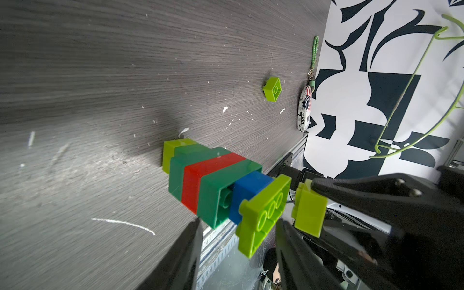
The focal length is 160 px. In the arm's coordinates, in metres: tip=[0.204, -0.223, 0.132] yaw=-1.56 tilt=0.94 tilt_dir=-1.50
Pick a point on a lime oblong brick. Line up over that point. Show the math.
Lime oblong brick: pixel (263, 213)
Spot straight below the gripper: (139, 163)
Error right in the picture ~ 0.015 m
Error up in the picture ~ 0.007 m (measured in the arm's xy plane; from this camera angle, the point appears below the landing spot)
Picture right, in the arm's axes = (cos(yaw), sin(yaw)) = (cos(-1.56), sin(-1.56)) = (0.011, -1.000)
Picture up, in the arm's axes = (-sin(yaw), cos(yaw)) = (1.000, 0.011)
Move = error right * picture right + error up * picture up = 0.015 * (0.011, -1.000) + 0.007 * (1.000, 0.011) = (0.007, -0.015) m
Goal = tip + move = (0.204, -0.223) + (0.007, -0.015) = (0.211, -0.238) m
Length of the move = sqrt(0.007**2 + (-0.015)**2) = 0.017 m
Lined up already (within 0.02 m)? 0.017 < 0.02, so yes
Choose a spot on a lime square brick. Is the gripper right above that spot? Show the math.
Lime square brick: pixel (310, 213)
Spot straight below the gripper: (139, 163)
Error right in the picture ~ 0.059 m
Error up in the picture ~ -0.019 m
Picture right, in the arm's axes = (cos(yaw), sin(yaw)) = (cos(-1.56), sin(-1.56)) = (0.011, -1.000)
Picture up, in the arm's axes = (-sin(yaw), cos(yaw)) = (1.000, 0.011)
Move = error right * picture right + error up * picture up = 0.059 * (0.011, -1.000) + (-0.019) * (1.000, 0.011) = (-0.018, -0.059) m
Goal = tip + move = (0.204, -0.223) + (-0.018, -0.059) = (0.186, -0.282) m
Length of the move = sqrt((-0.018)**2 + (-0.059)**2) = 0.062 m
Lined up (within 0.02 m)? 0.062 >= 0.02, so no
